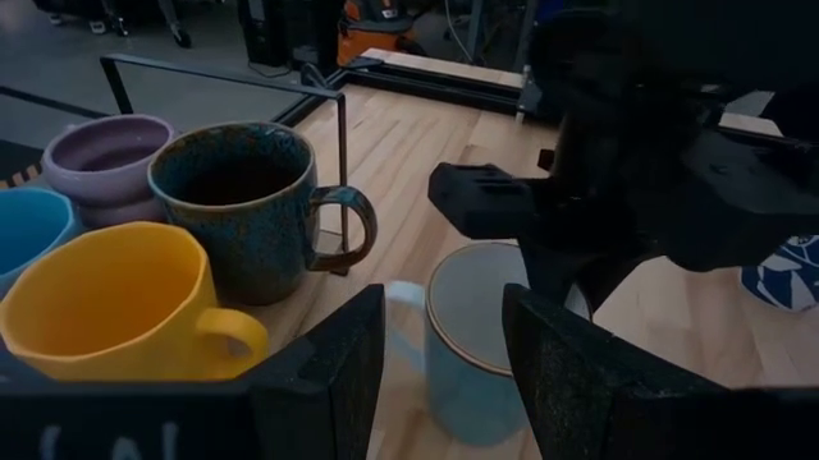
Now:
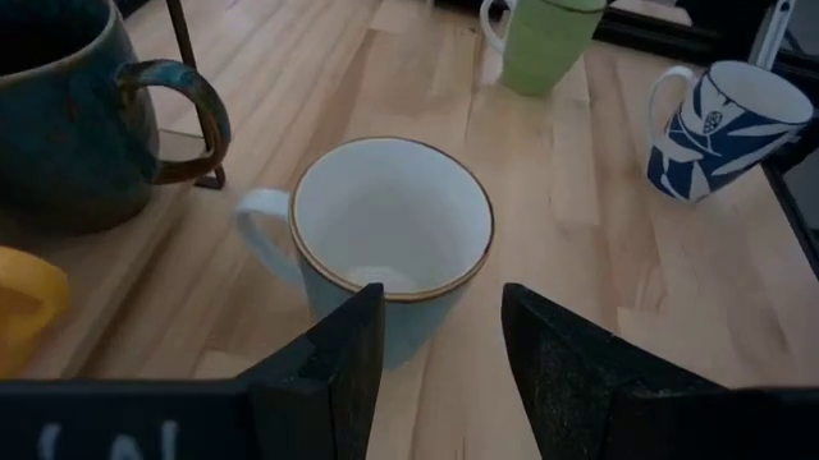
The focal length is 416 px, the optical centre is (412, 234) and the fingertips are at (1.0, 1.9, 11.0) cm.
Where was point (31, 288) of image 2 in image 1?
[244, 338]
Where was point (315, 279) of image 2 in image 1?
[438, 349]
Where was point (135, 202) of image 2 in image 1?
[294, 284]
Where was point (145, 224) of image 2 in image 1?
[297, 301]
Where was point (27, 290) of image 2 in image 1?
[246, 339]
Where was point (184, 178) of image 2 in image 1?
[334, 268]
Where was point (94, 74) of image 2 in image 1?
[298, 197]
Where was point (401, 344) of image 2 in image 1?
[497, 422]
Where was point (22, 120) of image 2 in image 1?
[255, 228]
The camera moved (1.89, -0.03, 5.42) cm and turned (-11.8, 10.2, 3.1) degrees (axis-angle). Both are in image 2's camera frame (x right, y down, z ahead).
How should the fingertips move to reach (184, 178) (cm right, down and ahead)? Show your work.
Match in image 1: (334, 268)
Lens distortion: small
Without the rotation = (334, 268) rotated by (11.8, -10.2, -3.1) degrees = (253, 188)
Shift in x = 253 - 184 = 69 px
Pixels from centre = 253 - 412 = -159 px
Depth = (focal length · move right - pixels from centre · move ahead) / shift = (416 · 1.89 - (-159) · 5.42) / 69 = (786.24 - (-861.78)) / 69 = 1648.02 / 69 = 23.9 cm
Right of the camera = (x - centre x) · depth / focal length = (184 - 412) · 23.9 / 416 = -13.1 cm
Down from the camera = (y - centre y) · depth / focal length = (178 - 234) · 23.9 / 416 = -3.2 cm
From the fingertips = (right, down, depth) - fingertips = (-13.1, -3.2, 23.9) - (1.0, 1.9, 11.0) = (-14.1, -5.1, 12.9) cm
Between the fingers? no
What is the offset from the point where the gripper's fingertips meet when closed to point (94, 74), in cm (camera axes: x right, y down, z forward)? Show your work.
Match in image 1: (298, 197)
Lens distortion: small
Without the rotation = (298, 197) rotated by (11.8, -10.2, -3.1) degrees = (202, 111)
Shift in x = 202 - 94 = 108 px
Pixels from centre = 202 - 412 = -210 px
Depth = (focal length · move right - pixels from centre · move ahead) / shift = (416 · 1.89 - (-210) · 5.42) / 108 = (786.24 - (-1138.2)) / 108 = 1924.44 / 108 = 17.8 cm
Right of the camera ≈ -13.8 cm
Down from the camera ≈ -7.0 cm
From the fingertips = (right, down, depth) - fingertips = (-13.8, -7.0, 17.8) - (1.0, 1.9, 11.0) = (-14.8, -8.9, 6.8) cm
Between the fingers? no
